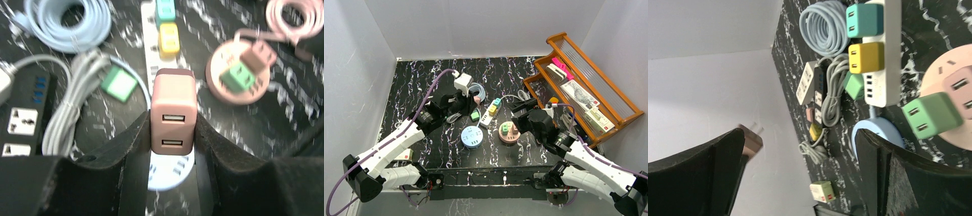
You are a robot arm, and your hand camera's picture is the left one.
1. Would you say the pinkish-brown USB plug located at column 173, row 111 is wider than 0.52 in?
yes
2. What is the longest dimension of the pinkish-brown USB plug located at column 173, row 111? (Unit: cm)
I'd put the pinkish-brown USB plug located at column 173, row 111 at 5.4 cm.
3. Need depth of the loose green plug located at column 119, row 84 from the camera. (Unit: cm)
About 34.0 cm from the camera.
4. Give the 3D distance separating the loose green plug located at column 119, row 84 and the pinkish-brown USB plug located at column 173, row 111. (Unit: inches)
I get 9.3 in.
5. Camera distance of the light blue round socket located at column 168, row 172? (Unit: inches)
12.9 in from the camera.
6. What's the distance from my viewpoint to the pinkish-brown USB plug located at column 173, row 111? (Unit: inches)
Roughly 4.7 in.
